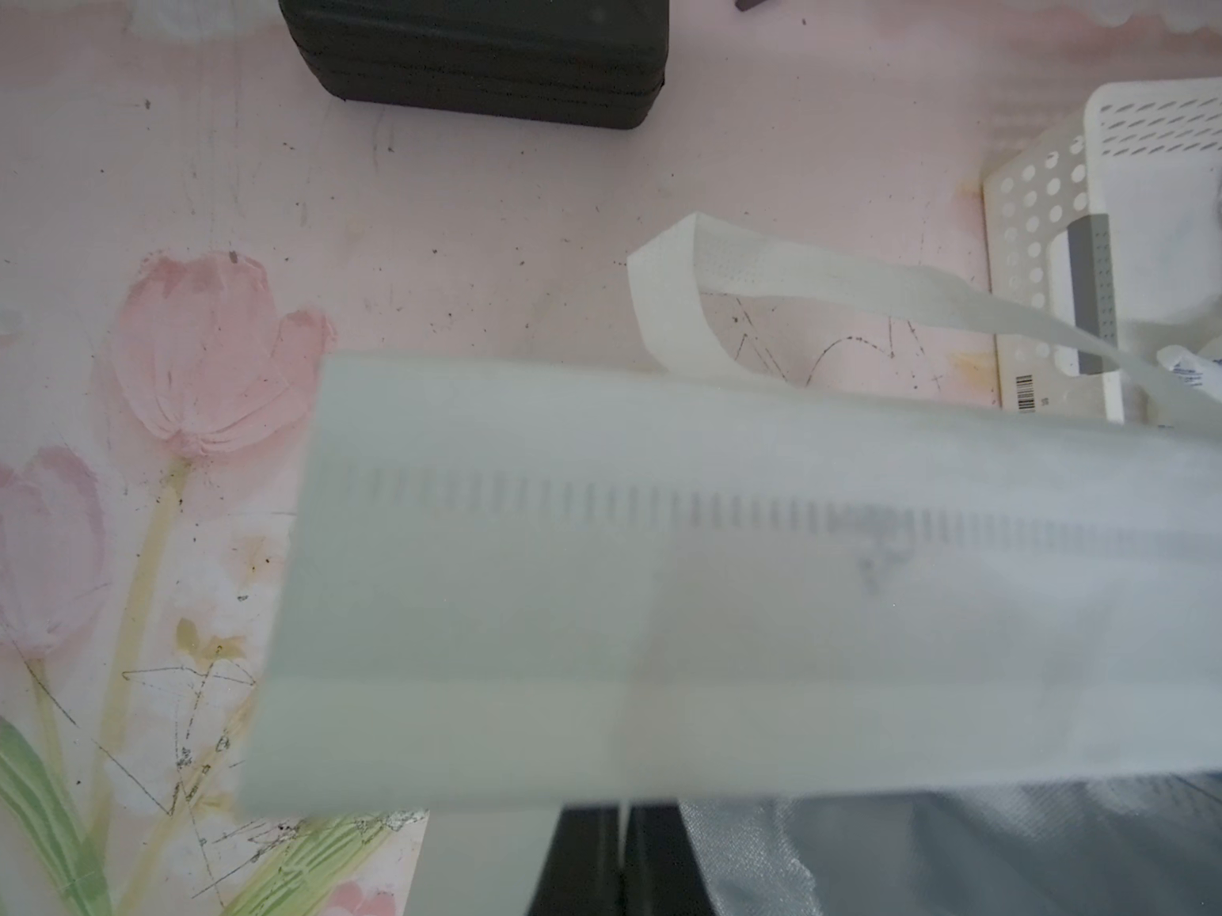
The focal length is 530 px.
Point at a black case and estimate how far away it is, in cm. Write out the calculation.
Location: (555, 61)
Edge pixels: (308, 64), (664, 64)
Size in pixels = 664 - 308 = 356 px
Physical size ≈ 18.1 cm
Depth = focal length × physical size / size in pixels = 530 × 18.1 / 356 = 26.9 cm
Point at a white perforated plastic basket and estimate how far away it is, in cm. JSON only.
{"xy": [1130, 160], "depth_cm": 35.5}
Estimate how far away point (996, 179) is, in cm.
35.8
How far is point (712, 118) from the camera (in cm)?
34.0
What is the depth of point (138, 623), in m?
0.29
